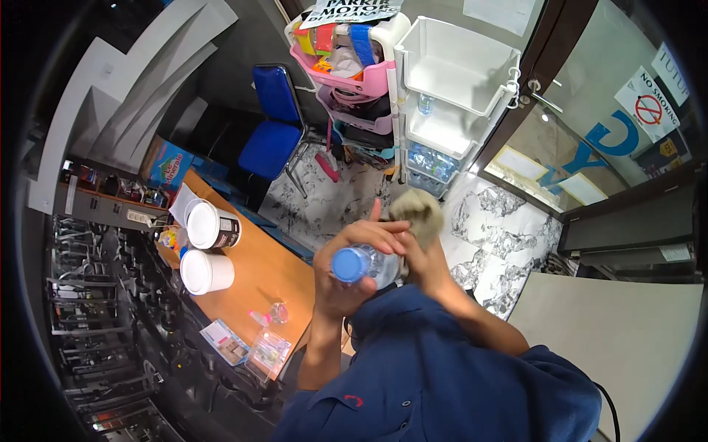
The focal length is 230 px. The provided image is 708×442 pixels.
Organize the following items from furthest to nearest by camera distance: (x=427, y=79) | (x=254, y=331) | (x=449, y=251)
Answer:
1. (x=449, y=251)
2. (x=254, y=331)
3. (x=427, y=79)

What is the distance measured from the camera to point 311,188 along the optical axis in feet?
6.138

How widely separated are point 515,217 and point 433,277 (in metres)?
1.721

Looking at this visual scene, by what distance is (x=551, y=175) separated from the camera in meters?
1.526

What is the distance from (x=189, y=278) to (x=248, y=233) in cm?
37.4

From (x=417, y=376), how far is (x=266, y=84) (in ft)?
5.555

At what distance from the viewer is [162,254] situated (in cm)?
97.5

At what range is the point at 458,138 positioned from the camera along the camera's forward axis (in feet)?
3.129

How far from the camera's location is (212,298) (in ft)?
3.236

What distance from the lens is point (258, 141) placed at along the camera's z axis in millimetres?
1446

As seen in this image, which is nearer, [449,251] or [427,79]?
[427,79]

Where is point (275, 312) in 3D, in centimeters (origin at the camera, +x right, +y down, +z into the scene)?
(-35.9, 36.3, 81.8)

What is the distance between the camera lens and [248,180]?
1941mm

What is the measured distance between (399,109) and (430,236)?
0.664 m

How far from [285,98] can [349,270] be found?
146.5cm

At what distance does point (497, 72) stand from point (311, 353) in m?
0.940

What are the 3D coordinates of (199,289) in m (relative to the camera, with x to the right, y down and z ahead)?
(-0.711, 0.287, 0.765)

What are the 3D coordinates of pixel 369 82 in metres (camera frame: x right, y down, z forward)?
(0.016, -0.443, 0.621)

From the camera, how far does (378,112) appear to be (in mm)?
944

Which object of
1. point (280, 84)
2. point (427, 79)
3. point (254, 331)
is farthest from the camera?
point (280, 84)

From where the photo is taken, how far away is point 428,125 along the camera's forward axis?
98.5 centimetres

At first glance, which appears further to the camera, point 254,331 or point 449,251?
point 449,251
